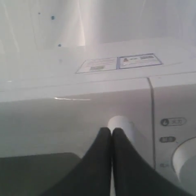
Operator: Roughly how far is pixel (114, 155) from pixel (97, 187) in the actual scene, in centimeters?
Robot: 3.7 cm
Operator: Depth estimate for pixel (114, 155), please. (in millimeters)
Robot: 98 mm
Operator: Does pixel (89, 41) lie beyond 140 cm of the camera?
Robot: Nope
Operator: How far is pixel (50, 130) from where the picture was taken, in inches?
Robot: 6.6 in
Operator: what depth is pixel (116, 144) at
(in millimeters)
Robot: 97 mm
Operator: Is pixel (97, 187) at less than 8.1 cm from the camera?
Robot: Yep
